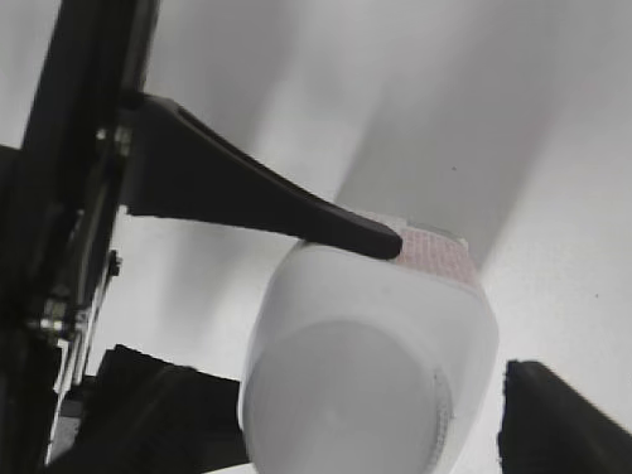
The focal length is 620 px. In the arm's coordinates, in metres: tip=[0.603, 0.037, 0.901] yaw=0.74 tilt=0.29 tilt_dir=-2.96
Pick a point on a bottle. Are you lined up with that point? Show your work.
Bottle: pixel (371, 356)
Spot straight below the gripper: (354, 406)
Offset right in the image ≈ 0.002 m
Offset up in the image ≈ 0.009 m
Image right, in the arm's axes = (cos(yaw), sin(yaw)) = (cos(0.74), sin(0.74)) = (0.738, 0.674)
Image up, in the arm's axes = (-sin(yaw), cos(yaw)) = (-0.674, 0.738)
Move = offset right · image right + offset up · image up = 0.002 · (0.738, 0.674) + 0.009 · (-0.674, 0.738) = (-0.005, 0.008) m
New position = tip + move = (0.603, 0.037) + (-0.005, 0.008) = (0.598, 0.045) m
Distance to move = √((-0.005)² + 0.008²) = 0.009 m
Lined up (within 0.02 m)? 0.009 < 0.02, so yes
